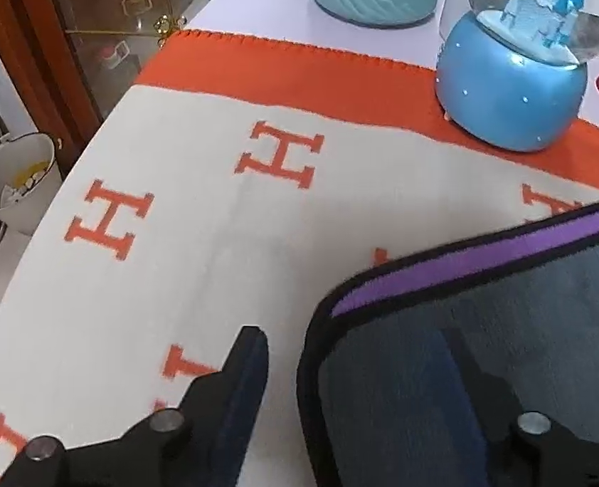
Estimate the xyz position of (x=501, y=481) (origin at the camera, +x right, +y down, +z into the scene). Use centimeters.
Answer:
(3.5, 4.4, 6.5)

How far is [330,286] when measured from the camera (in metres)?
0.217

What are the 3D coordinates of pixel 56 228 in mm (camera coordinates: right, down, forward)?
(-146, -7, 234)

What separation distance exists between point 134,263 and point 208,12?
245 millimetres

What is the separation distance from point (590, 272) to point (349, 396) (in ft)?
0.499

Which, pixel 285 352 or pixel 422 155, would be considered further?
pixel 422 155

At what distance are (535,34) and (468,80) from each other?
5.1 centimetres

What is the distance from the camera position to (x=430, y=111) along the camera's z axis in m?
0.278

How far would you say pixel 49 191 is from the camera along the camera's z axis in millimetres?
1047

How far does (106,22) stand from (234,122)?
758 mm

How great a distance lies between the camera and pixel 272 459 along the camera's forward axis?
0.578 ft

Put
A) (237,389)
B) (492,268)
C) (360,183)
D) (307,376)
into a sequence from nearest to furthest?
1. (237,389)
2. (307,376)
3. (492,268)
4. (360,183)

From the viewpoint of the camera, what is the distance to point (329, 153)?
0.259 metres

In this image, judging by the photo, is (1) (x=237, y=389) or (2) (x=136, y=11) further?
(2) (x=136, y=11)

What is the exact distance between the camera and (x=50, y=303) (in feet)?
0.694

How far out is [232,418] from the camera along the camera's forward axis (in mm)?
89

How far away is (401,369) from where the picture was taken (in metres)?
0.184

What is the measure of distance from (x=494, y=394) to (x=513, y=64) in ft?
0.658

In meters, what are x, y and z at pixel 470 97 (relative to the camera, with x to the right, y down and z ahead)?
(0.102, -0.089, 0.240)

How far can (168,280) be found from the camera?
219mm

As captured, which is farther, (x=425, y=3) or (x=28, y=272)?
(x=425, y=3)

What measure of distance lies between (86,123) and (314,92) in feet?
3.319

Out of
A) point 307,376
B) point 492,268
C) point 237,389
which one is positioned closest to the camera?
point 237,389
